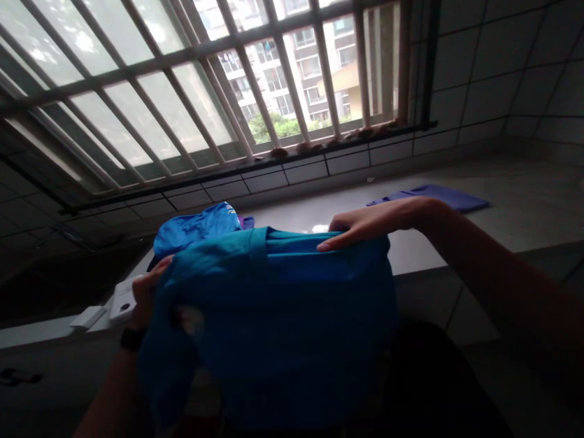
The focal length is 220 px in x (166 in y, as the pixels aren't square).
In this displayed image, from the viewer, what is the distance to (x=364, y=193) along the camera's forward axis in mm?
769

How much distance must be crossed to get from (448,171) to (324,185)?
407mm

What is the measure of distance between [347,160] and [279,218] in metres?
0.36

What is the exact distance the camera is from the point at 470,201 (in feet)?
1.75

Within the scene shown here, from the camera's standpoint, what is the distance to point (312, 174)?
2.623ft

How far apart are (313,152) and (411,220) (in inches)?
23.68

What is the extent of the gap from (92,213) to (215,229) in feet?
2.00

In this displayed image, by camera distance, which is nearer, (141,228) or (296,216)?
(296,216)

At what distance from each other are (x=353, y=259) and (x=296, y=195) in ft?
2.03

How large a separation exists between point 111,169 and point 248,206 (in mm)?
476

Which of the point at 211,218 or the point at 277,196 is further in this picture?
the point at 277,196

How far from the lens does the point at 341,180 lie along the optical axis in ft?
2.67

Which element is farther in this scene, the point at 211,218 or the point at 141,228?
the point at 141,228

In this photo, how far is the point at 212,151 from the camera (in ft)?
2.40

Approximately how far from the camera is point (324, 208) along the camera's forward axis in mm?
729

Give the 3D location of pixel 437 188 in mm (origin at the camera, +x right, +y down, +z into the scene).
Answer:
(403, -111, 622)

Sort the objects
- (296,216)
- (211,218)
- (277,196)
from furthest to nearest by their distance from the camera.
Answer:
(277,196), (296,216), (211,218)

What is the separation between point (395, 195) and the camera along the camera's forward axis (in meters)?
0.65

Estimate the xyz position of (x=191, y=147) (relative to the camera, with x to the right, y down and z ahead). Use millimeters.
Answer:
(-342, -323, 763)

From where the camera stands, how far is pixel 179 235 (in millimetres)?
529

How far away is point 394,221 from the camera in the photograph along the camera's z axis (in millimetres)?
226

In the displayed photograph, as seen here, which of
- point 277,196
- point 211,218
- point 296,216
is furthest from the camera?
point 277,196

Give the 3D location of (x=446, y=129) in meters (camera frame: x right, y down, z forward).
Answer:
(0.491, -0.374, 0.725)
